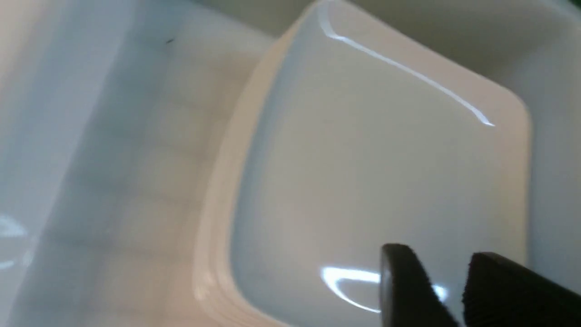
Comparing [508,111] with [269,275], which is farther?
[508,111]

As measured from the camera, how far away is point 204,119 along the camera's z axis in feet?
1.083

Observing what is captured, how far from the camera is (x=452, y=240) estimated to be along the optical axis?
29.9 cm

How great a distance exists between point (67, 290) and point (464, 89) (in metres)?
0.323

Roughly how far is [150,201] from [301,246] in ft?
0.388

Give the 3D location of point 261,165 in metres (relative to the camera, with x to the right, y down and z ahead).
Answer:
(-0.019, -0.002, 0.249)

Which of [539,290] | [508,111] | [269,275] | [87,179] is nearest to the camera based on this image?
[539,290]

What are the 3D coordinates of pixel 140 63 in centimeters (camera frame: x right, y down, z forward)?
(-11.8, -8.2, 32.1)

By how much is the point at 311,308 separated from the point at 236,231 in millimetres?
63

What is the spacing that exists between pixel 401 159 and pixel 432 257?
0.072m

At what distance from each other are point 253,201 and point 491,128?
218 millimetres

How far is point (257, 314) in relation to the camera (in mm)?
217

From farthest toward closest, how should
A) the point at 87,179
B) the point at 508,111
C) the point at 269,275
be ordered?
the point at 508,111 → the point at 87,179 → the point at 269,275

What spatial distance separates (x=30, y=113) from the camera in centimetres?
27.8

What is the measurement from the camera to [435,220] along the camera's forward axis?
0.976 feet

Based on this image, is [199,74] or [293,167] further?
[199,74]

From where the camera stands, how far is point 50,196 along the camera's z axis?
10.53 inches

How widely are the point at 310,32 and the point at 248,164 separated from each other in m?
0.102

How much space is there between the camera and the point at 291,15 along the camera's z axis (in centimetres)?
36.5

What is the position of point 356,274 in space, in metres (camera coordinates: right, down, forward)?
(0.040, 0.067, 0.258)

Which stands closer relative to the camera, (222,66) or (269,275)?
(269,275)

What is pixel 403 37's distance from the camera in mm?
320

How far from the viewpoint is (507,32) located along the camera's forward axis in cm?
35.0
